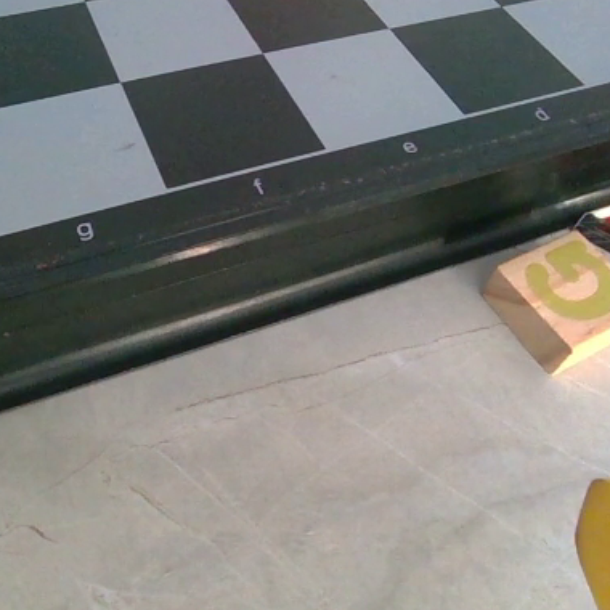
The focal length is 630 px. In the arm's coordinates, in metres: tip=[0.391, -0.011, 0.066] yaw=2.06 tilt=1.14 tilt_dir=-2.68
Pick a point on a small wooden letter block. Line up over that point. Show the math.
Small wooden letter block: pixel (562, 297)
Spot straight below the gripper: (244, 596)
Offset right in the image ≈ 0.080 m
Offset up in the image ≈ 0.067 m
Image right, in the arm's axes = (cos(yaw), sin(yaw)) = (cos(2.06), sin(2.06)) = (-0.470, 0.883)
Image up, in the arm's axes = (-sin(yaw), cos(yaw)) = (-0.883, -0.470)
Move = offset right × image right + offset up × image up = 0.080 × (-0.470, 0.883) + 0.067 × (-0.883, -0.470) = (-0.097, 0.039) m
Goal = tip + move = (0.391, -0.011) + (-0.097, 0.039) = (0.294, 0.028) m
Distance to move = √((-0.097)² + 0.039²) = 0.105 m
Already lined up (within 0.02 m)? 0.105 ≥ 0.02, so no
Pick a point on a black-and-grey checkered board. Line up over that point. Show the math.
Black-and-grey checkered board: pixel (10, 61)
Spot straight below the gripper: (244, 596)
Offset right in the image ≈ -0.065 m
Offset up in the image ≈ 0.118 m
Image right, in the arm's axes = (cos(yaw), sin(yaw)) = (cos(2.06), sin(2.06)) = (-0.470, 0.883)
Image up, in the arm's axes = (-sin(yaw), cos(yaw)) = (-0.883, -0.470)
Move = offset right × image right + offset up × image up = -0.065 × (-0.470, 0.883) + 0.118 × (-0.883, -0.470) = (-0.074, -0.113) m
Goal = tip + move = (0.391, -0.011) + (-0.074, -0.113) = (0.317, -0.124) m
Distance to move = √((-0.074)² + (-0.113)²) = 0.135 m
Already lined up (within 0.02 m)? 0.135 ≥ 0.02, so no
